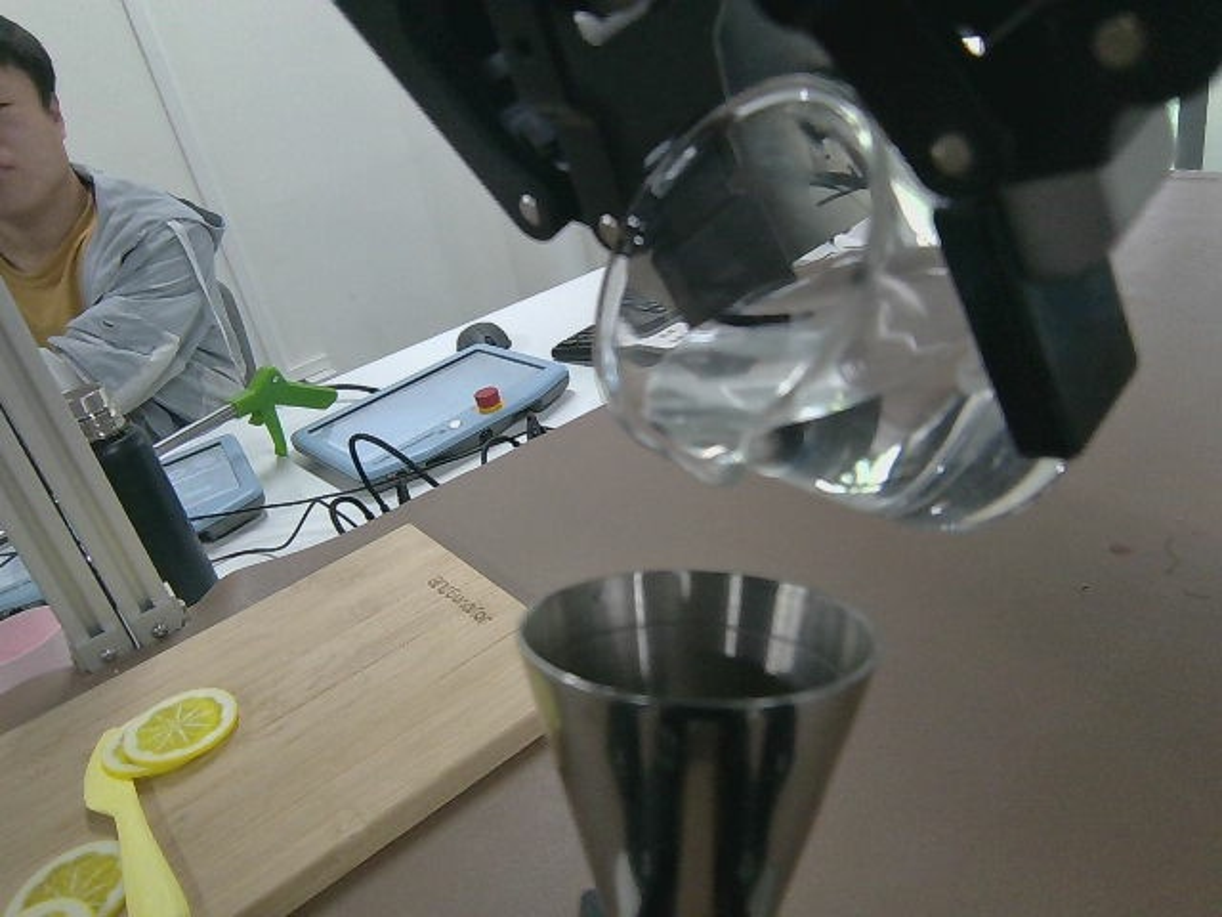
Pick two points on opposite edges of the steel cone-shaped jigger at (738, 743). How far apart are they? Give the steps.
Actual size ≈ 3.6 cm
Endpoints: (550, 743), (846, 743)
Apparent size = 846 − 550 = 296 px
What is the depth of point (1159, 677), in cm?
39.9
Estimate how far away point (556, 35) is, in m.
0.13
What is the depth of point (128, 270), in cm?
121.9
